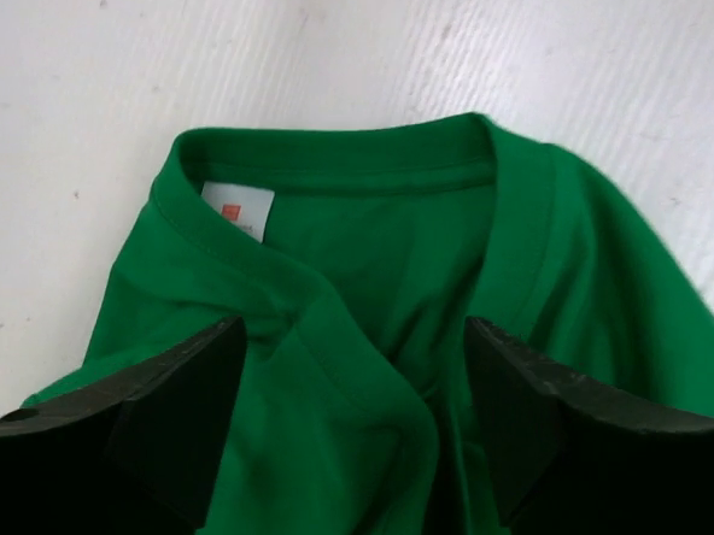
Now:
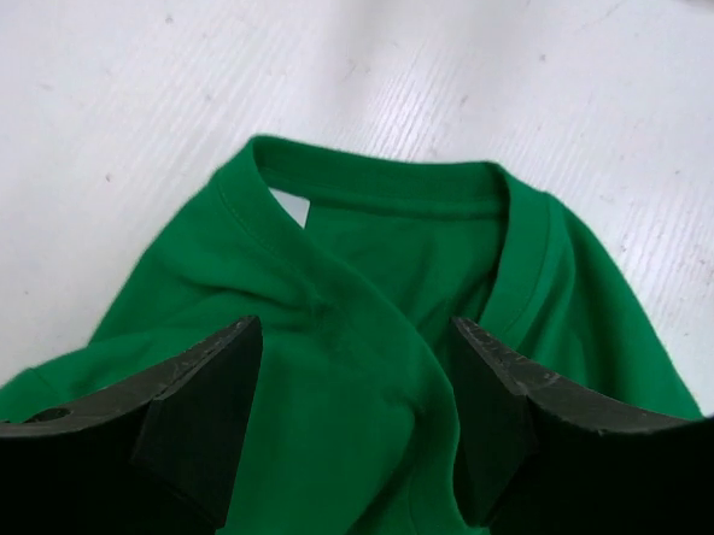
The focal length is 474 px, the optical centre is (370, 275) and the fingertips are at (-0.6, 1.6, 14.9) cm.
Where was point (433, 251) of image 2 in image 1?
[417, 233]
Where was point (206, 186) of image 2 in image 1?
[149, 196]
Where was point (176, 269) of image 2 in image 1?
[141, 286]
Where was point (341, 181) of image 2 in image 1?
[301, 164]
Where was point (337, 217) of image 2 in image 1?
[304, 206]
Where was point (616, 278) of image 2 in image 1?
[654, 248]
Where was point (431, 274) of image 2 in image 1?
[413, 264]
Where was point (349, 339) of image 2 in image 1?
[317, 349]
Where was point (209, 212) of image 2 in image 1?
[153, 226]
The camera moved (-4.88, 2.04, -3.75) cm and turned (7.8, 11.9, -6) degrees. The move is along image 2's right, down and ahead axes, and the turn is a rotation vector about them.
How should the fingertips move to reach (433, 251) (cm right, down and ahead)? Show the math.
Match in image 1: (417, 233)
Lens distortion: small
With the camera's turn undone = (417, 233) rotated by (-7.8, -11.9, 6) degrees = (319, 298)
Parallax in x = 319 - 433 = -114 px
Pixels from centre = 319 - 370 = -51 px
Depth = (focal length · move right - pixels from centre · move ahead) / parallax = (474 · (-4.88) - (-51) · (-3.75)) / (-114) = (-2313.12 - 191.25) / (-114) = -2504.37 / (-114) = 22.0 cm
Right of the camera = (x - centre x) · depth / focal length = (433 - 370) · 22.0 / 474 = 2.9 cm
Down from the camera = (y - centre y) · depth / focal length = (251 - 275) · 22.0 / 474 = -1.1 cm
Offset = (right, down, depth) - fingertips = (2.9, -1.1, 22.0) - (-0.6, 1.6, 14.9) = (3.5, -2.7, 7.1) cm
Is that point where the fingertips would close? no
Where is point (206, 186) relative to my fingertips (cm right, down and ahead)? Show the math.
Match in image 1: (149, 196)
Lens distortion: small
With the camera's turn undone = (149, 196) rotated by (-7.8, -11.9, 6) degrees = (28, 225)
Parallax in x = 28 - 206 = -178 px
Pixels from centre = 28 - 370 = -342 px
Depth = (focal length · move right - pixels from centre · move ahead) / parallax = (474 · (-4.88) - (-342) · (-3.75)) / (-178) = (-2313.12 - 1282.5) / (-178) = -3595.62 / (-178) = 20.2 cm
Right of the camera = (x - centre x) · depth / focal length = (206 - 370) · 20.2 / 474 = -7.0 cm
Down from the camera = (y - centre y) · depth / focal length = (186 - 275) · 20.2 / 474 = -3.8 cm
Offset = (right, down, depth) - fingertips = (-7.0, -3.8, 20.2) - (-0.6, 1.6, 14.9) = (-6.4, -5.4, 5.3) cm
Is that point where the fingertips would close? no
